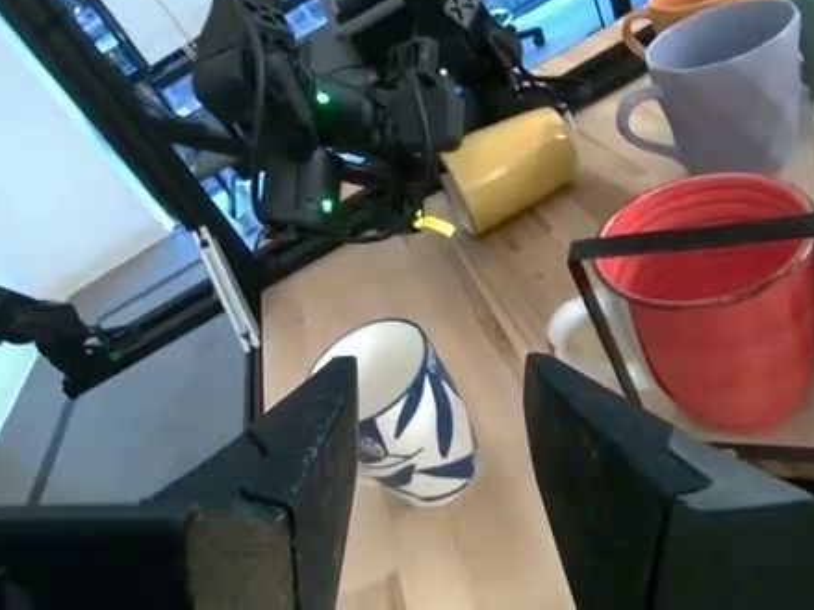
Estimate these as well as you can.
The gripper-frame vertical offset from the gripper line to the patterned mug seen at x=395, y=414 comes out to 13.1cm down.
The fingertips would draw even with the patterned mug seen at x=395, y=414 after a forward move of 18.6cm.
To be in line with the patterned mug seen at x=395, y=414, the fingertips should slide 0.6cm left.
